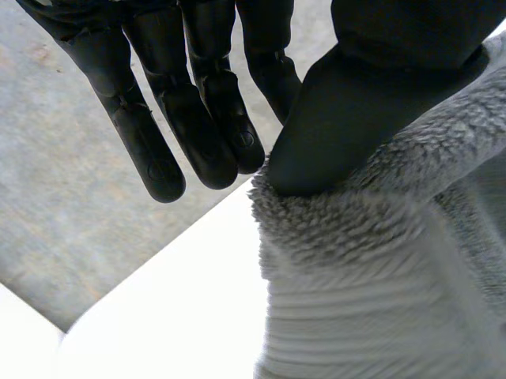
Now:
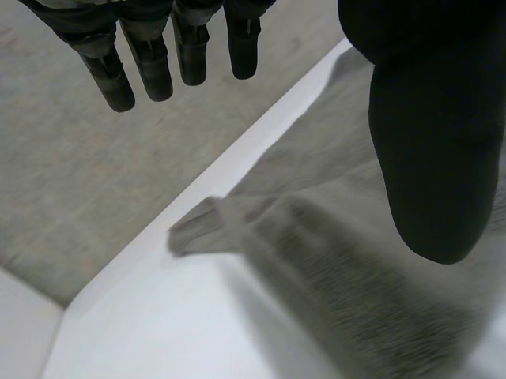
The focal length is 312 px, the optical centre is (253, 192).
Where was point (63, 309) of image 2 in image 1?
[63, 334]
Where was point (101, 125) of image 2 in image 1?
[123, 147]
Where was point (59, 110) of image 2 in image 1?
[83, 128]
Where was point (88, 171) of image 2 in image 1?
[104, 192]
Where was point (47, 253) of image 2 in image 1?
[54, 273]
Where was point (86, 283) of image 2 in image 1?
[90, 307]
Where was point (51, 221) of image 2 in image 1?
[62, 240]
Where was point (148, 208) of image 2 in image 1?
[161, 234]
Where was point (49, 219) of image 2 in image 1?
[60, 239]
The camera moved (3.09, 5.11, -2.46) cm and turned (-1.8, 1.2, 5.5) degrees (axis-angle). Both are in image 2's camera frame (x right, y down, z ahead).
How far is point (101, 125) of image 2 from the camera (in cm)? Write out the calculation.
In image 1: (123, 147)
Lens distortion: small
With the camera's turn undone = (123, 147) rotated by (1.8, -1.2, -5.5) degrees = (110, 150)
Parallax in y = 150 - 125 = 25 px
Pixels from centre = 150 - 192 = -42 px
Depth = (focal length · move down - pixels from centre · move ahead) / parallax = (312 · 5.11 - (-42) · (-2.46)) / 25 = (1594.32 - 103.32) / 25 = 1491 / 25 = 59.6 cm
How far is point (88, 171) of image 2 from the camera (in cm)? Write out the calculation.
In image 1: (104, 192)
Lens distortion: small
With the camera's turn undone = (104, 192) rotated by (1.8, -1.2, -5.5) degrees = (96, 197)
Parallax in y = 197 - 171 = 26 px
Pixels from centre = 197 - 192 = 5 px
Depth = (focal length · move down - pixels from centre · move ahead) / parallax = (312 · 5.11 - 5 · (-2.46)) / 26 = (1594.32 - (-12.3)) / 26 = 1606.62 / 26 = 61.8 cm
